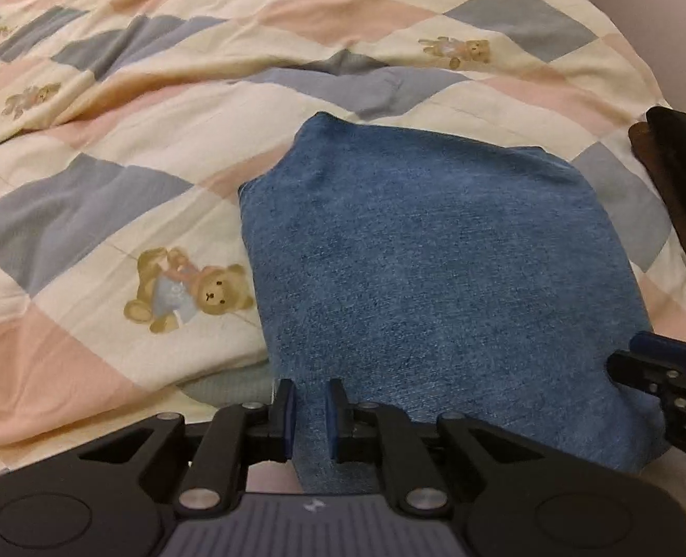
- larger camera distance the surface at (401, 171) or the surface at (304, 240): The surface at (401, 171).
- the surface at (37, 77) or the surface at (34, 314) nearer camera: The surface at (34, 314).
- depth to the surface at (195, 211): 22.9 cm.
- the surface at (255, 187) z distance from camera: 21.8 cm.
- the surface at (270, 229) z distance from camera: 19.9 cm.
